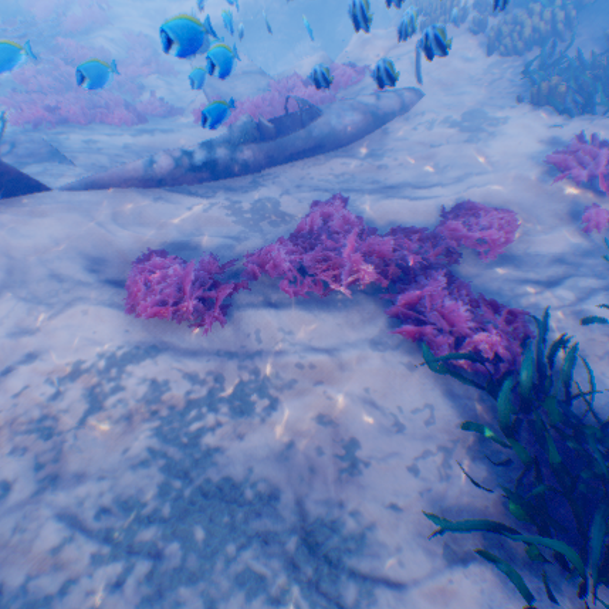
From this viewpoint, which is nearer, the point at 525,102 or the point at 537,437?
the point at 537,437

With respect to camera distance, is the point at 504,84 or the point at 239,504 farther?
the point at 504,84

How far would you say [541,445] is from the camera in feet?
15.9

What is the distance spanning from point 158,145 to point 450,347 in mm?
7862

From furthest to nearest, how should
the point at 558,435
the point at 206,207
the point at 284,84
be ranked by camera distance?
1. the point at 284,84
2. the point at 206,207
3. the point at 558,435

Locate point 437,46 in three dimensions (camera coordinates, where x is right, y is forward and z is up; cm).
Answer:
(186, 631, 367)

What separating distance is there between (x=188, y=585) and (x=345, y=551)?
1433mm

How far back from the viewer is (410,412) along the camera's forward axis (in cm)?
542

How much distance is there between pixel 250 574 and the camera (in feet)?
14.1

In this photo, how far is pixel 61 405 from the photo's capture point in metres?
5.00

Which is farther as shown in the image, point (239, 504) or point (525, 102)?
point (525, 102)

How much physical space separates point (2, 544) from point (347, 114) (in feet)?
30.6

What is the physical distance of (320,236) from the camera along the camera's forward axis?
6.66 m

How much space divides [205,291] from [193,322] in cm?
43

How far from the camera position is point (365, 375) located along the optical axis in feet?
18.9

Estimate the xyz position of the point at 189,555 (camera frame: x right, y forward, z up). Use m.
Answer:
(-1.08, 4.32, -2.26)

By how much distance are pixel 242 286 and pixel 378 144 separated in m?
5.43

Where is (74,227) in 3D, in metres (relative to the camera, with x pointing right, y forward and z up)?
(-3.65, 6.73, 1.22)

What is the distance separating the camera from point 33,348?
5.40 metres

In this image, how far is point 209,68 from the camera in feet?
17.5

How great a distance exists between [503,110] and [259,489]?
30.7 feet

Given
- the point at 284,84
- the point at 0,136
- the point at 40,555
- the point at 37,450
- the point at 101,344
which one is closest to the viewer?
the point at 40,555

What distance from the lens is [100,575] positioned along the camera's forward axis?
4132mm
